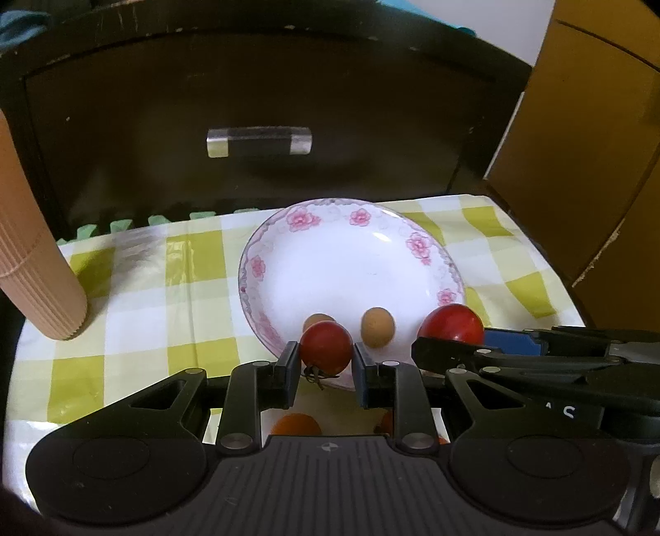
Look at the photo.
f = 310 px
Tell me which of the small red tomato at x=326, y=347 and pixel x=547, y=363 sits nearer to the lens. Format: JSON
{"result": "pixel x=547, y=363"}
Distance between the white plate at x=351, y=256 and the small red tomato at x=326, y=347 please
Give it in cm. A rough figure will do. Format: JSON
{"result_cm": 15}
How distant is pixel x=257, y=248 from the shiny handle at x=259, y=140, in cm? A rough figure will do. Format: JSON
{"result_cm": 9}
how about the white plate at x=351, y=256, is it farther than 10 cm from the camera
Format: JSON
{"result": true}
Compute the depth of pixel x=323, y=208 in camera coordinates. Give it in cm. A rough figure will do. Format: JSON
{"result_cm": 29}
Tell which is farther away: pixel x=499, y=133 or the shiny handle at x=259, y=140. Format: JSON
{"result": "pixel x=499, y=133"}
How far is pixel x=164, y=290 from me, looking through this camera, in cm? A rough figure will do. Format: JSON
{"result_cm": 24}
